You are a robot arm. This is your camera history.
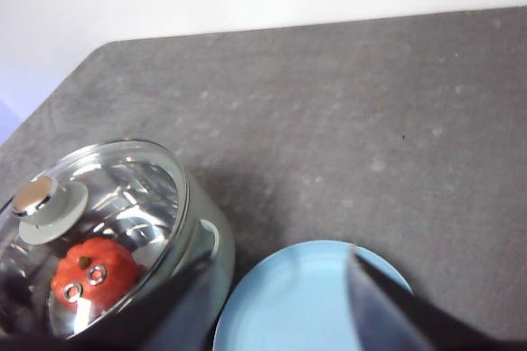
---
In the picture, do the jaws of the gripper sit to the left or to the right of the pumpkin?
right
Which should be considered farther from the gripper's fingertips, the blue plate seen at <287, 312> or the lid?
the lid
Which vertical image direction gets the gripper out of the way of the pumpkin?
up
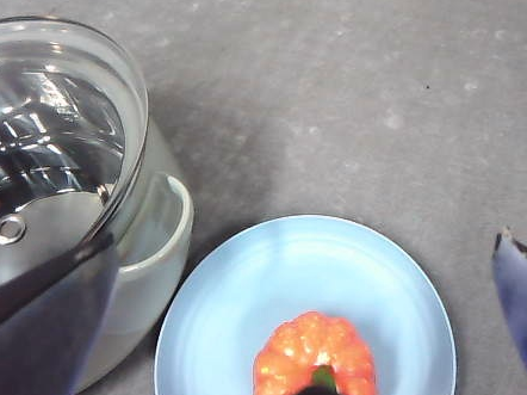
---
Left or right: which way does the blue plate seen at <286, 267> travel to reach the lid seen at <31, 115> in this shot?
left
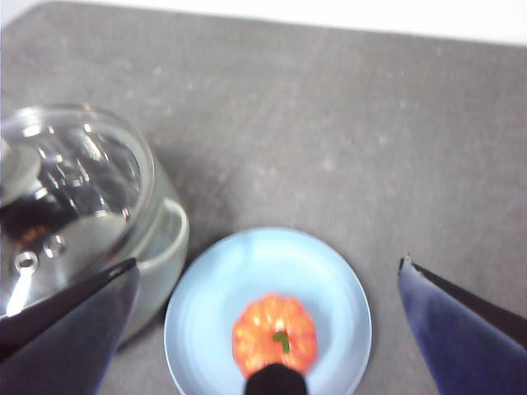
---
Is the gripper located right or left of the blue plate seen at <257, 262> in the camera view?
right
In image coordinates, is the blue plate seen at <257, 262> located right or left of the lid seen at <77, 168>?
right
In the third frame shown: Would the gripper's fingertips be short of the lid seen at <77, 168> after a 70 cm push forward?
nope
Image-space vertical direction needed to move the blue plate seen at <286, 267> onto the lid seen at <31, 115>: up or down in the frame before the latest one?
up
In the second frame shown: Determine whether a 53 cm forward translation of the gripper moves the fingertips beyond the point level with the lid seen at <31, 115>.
yep
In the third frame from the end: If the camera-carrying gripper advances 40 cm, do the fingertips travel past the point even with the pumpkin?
yep
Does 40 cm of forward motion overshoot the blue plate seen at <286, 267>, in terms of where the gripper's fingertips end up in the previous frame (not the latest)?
yep
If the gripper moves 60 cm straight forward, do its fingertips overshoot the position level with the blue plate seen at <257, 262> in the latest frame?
yep
